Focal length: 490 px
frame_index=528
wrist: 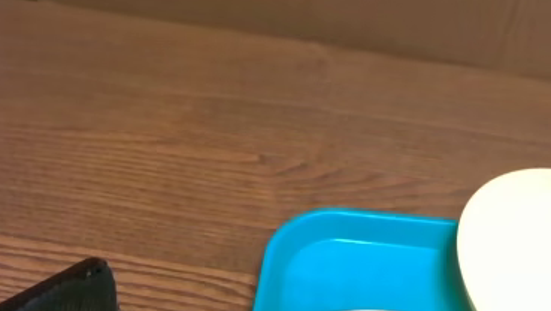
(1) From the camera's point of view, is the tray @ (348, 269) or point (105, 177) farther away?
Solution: Point (105, 177) is more distant.
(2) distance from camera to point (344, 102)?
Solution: The camera is 19.1 in from point (344, 102).
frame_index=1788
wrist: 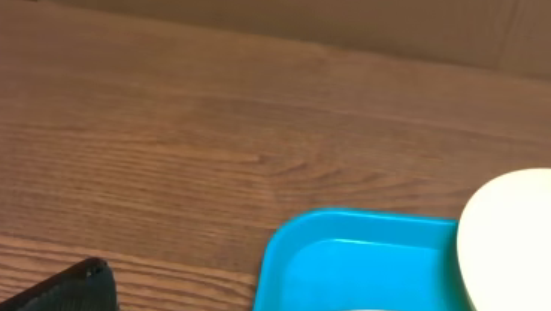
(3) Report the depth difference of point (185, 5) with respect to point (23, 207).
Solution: Point (185, 5) sits 11.9 in further back.
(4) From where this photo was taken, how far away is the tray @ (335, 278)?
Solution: Roughly 12.0 in from the viewpoint.
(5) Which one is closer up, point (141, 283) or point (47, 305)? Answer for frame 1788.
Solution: Going with point (47, 305).
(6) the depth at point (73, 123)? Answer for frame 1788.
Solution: Somewhere near 17.1 in.
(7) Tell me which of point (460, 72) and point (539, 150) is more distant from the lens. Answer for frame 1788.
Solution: Farther: point (460, 72)
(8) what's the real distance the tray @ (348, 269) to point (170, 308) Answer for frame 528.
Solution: Roughly 4.2 in in a straight line.
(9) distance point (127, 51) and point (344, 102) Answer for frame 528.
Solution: Around 9.6 in, point to point.
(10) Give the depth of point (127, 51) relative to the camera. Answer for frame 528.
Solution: 21.5 in.
